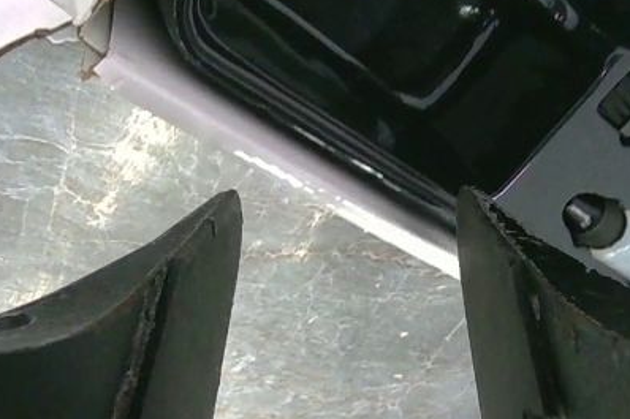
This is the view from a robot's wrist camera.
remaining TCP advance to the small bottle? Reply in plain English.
1.5 cm from the fingertips.
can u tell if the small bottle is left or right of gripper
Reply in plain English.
My answer: right.
